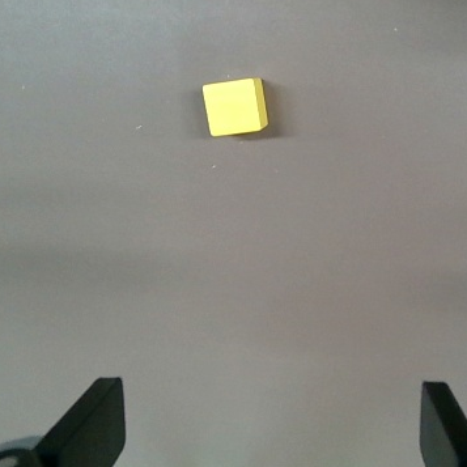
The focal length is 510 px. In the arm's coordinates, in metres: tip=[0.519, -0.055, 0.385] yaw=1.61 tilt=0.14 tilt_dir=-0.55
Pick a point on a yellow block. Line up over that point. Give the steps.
Yellow block: pixel (236, 106)
Spot straight below the gripper: (324, 183)
Gap right in the picture ≈ -0.081 m
Gap up in the picture ≈ 0.082 m
Picture right, in the arm's axes = (cos(yaw), sin(yaw)) = (cos(1.61), sin(1.61)) = (-0.039, 0.999)
Picture up, in the arm's axes = (-sin(yaw), cos(yaw)) = (-0.999, -0.039)
Move = gap right · picture right + gap up · picture up = -0.081 · (-0.039, 0.999) + 0.082 · (-0.999, -0.039) = (-0.079, -0.084) m
New position = tip + move = (0.519, -0.055) + (-0.079, -0.084) = (0.440, -0.139) m
Distance to move = √((-0.079)² + (-0.084)²) = 0.115 m
Lined up before the move (within 0.02 m)? 0.115 ≥ 0.02, so no
